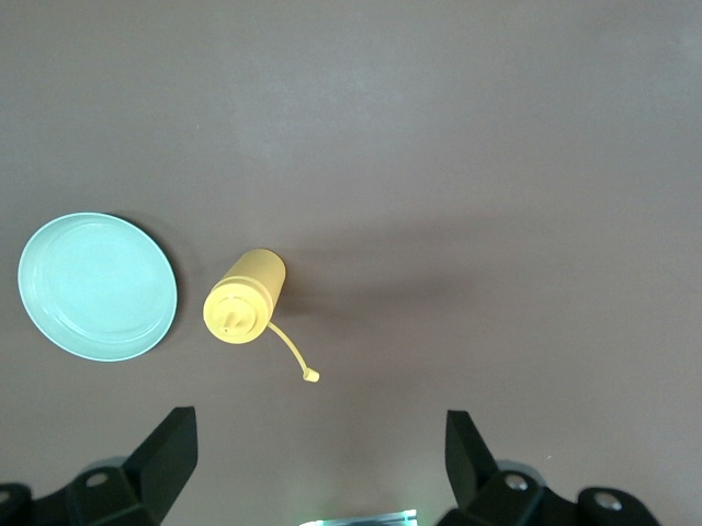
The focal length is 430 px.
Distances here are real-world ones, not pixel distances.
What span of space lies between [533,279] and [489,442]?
25.9 cm

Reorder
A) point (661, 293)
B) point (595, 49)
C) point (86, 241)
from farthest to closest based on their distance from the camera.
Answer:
point (661, 293) → point (86, 241) → point (595, 49)

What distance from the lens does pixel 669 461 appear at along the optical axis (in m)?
0.655

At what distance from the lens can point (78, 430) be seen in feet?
2.020

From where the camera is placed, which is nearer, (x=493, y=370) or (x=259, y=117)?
(x=259, y=117)

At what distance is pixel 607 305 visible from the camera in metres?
0.588

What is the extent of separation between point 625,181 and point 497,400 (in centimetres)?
34.7

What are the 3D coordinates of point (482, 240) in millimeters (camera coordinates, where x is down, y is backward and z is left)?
(-32, -560, -169)

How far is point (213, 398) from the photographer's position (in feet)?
1.996

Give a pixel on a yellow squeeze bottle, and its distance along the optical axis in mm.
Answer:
(244, 299), 397 mm

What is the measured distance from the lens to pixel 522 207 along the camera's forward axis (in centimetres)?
55.0

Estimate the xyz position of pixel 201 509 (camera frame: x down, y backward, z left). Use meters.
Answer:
(0.381, -0.656, 0.238)

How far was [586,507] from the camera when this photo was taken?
3.70 inches

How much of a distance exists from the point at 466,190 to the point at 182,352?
443 mm

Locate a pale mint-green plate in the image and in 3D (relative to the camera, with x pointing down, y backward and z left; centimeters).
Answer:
(97,285), at (2.7, -55.6, 33.9)

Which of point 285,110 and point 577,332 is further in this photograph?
point 577,332

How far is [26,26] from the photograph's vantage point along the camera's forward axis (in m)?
0.486

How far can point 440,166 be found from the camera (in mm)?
535

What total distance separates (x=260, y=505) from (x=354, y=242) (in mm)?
442
